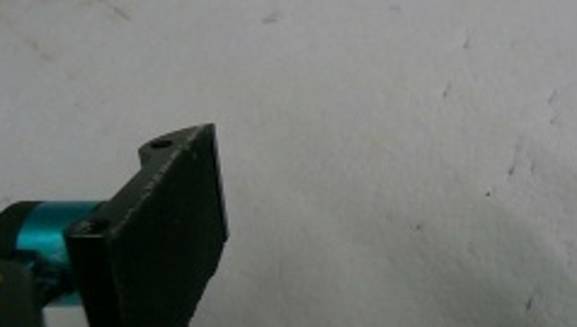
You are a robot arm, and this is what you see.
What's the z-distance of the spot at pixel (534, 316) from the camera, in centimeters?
10.2
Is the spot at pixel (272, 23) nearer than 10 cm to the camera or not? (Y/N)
N.
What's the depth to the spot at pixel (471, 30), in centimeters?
14.7
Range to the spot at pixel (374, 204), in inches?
4.7
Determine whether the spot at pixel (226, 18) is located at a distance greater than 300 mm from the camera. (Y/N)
N.
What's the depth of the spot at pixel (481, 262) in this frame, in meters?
0.109
